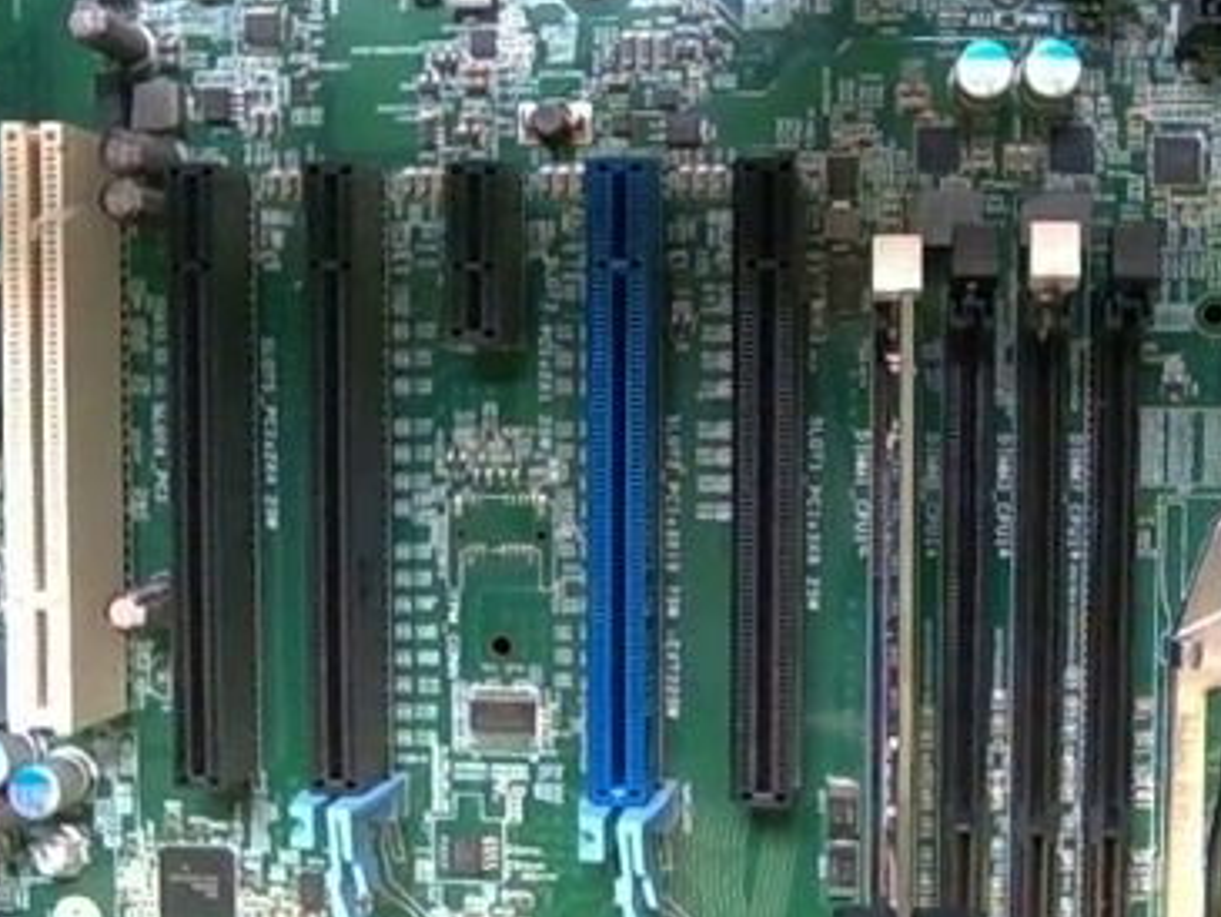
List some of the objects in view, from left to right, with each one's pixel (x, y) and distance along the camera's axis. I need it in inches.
- white expansion slot: [58, 245], 7.1 in
- cylindrical capacitor: [61, 781], 7.6 in
- cylindrical capacitor: [108, 35], 7.3 in
- black expansion slot: [212, 356], 7.4 in
- black expansion slot: [342, 205], 7.2 in
- black expansion slot: [767, 209], 7.2 in
- black expansion slot: [968, 433], 7.4 in
- cylindrical capacitor: [981, 75], 7.0 in

